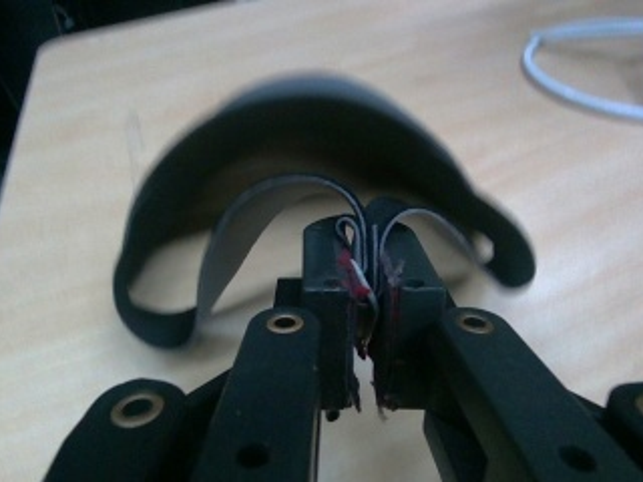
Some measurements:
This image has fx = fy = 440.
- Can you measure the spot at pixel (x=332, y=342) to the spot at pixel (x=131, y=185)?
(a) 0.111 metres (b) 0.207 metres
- (b) 0.207 metres
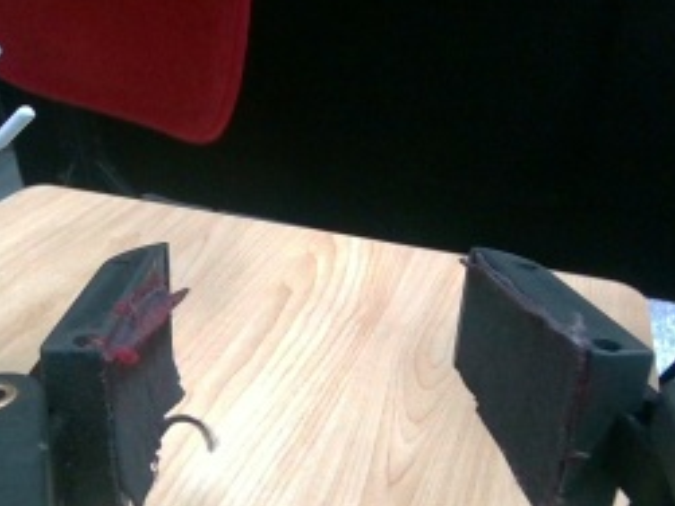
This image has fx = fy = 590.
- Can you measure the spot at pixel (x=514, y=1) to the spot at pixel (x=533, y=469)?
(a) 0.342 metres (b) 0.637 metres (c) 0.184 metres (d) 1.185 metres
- (d) 1.185 metres
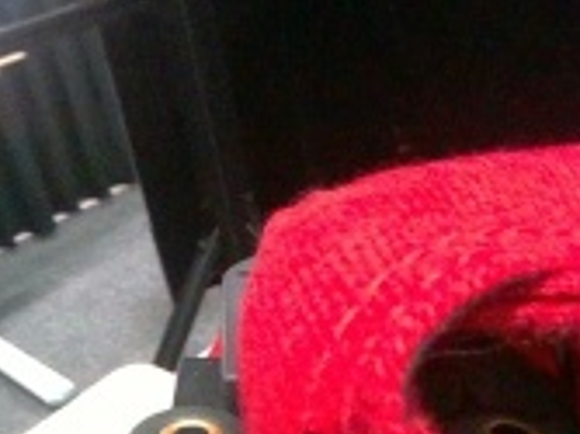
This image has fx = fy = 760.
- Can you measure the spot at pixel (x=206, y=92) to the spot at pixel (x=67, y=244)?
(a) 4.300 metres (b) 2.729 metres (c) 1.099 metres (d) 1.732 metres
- (c) 1.099 metres
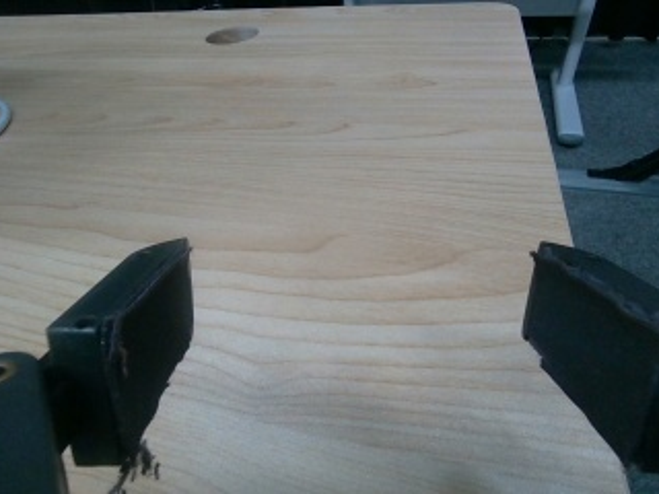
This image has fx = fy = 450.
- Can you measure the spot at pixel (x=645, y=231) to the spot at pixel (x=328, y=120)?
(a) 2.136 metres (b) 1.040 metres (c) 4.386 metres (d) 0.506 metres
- (b) 1.040 metres
